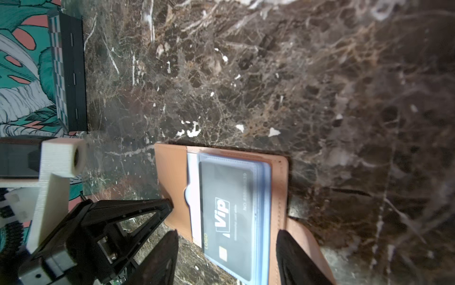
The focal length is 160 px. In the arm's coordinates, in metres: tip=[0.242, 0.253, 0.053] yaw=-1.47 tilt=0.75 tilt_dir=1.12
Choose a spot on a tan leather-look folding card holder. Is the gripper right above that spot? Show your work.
Tan leather-look folding card holder: pixel (169, 153)
Spot straight below the gripper: (253, 215)
Gap right in the image ≈ -0.111 m
Gap up in the image ≈ 0.032 m
Image right, in the arm's axes = (cos(yaw), sin(yaw)) = (cos(-1.47), sin(-1.47)) = (0.101, -0.995)
Image up, in the arm's axes = (-sin(yaw), cos(yaw)) = (0.995, 0.101)
Move = gap right × image right + gap up × image up = -0.111 × (0.101, -0.995) + 0.032 × (0.995, 0.101) = (0.021, 0.114) m
New position = tip + move = (0.242, 0.253) + (0.021, 0.114) = (0.263, 0.367) m
Length of the move = √(0.021² + 0.114²) = 0.116 m
Lined up (within 0.02 m)? 0.116 ≥ 0.02, so no
